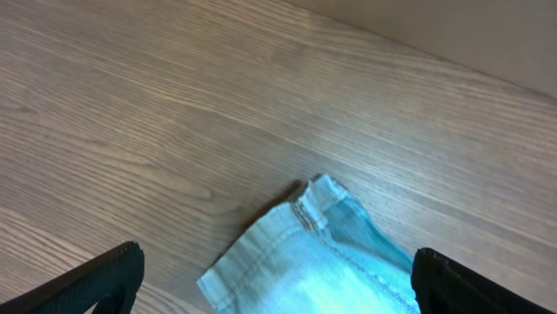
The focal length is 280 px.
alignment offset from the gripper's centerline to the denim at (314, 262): Right: 3.8 centimetres, then down: 16.2 centimetres.
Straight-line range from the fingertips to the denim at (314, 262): 22.6 centimetres.
